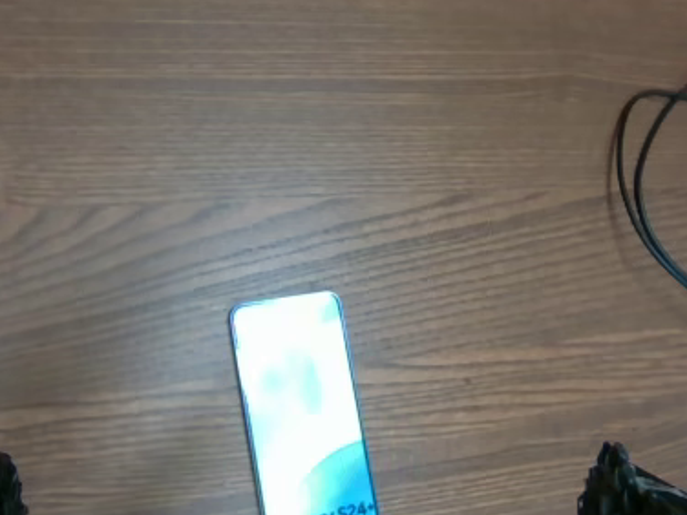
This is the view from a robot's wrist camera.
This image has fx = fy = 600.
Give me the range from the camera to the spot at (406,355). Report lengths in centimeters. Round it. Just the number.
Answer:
42
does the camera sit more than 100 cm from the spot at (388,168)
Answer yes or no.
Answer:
No.
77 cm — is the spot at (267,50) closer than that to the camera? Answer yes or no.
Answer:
Yes.
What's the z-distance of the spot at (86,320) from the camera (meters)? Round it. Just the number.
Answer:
0.36
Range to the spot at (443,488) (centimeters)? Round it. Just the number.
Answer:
41
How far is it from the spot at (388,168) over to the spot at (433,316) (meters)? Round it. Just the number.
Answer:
0.11
